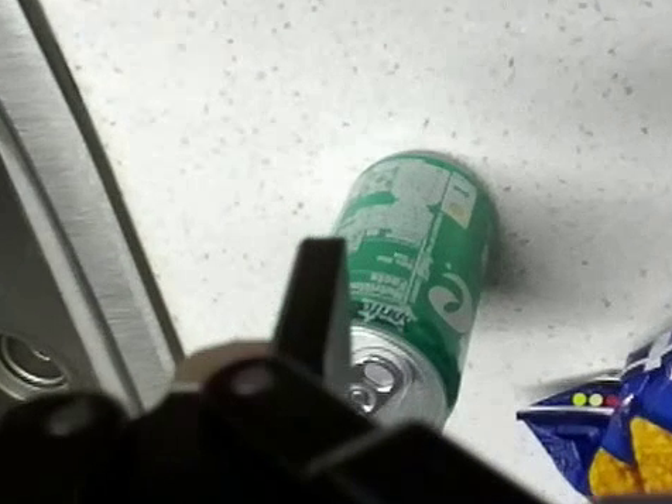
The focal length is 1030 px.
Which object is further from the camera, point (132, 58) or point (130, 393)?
point (130, 393)

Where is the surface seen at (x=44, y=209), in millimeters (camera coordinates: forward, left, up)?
(440, 120, 18)

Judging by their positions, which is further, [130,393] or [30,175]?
[130,393]

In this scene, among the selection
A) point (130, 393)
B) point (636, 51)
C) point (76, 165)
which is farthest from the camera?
point (130, 393)

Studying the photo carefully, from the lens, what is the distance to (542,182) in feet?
1.223

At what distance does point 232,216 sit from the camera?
0.417 m

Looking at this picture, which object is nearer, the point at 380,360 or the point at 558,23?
the point at 380,360

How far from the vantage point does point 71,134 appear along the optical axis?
1.353 ft

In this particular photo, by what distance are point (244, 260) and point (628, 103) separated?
0.555 ft

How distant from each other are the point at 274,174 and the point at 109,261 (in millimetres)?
90

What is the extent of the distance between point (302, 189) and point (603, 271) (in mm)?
120

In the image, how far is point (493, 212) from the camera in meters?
0.381

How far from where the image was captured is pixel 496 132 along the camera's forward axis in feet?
1.199

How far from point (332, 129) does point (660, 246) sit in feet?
0.424

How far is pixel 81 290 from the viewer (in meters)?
0.461

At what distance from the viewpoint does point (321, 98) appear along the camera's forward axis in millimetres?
376

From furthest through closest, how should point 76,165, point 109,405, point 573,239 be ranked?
1. point 76,165
2. point 573,239
3. point 109,405

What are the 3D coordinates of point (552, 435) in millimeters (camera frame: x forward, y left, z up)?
(404, -85, -71)

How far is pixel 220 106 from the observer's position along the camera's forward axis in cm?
38.9

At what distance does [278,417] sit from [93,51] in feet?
1.008

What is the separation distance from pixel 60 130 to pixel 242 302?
0.101m

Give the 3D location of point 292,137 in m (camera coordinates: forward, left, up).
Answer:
(0.389, 0.016, 0.043)

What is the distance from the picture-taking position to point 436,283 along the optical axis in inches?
12.61
